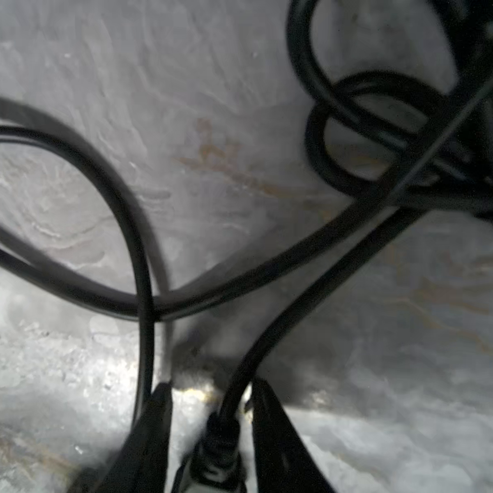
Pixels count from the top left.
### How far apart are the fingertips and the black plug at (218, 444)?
roughly 13mm

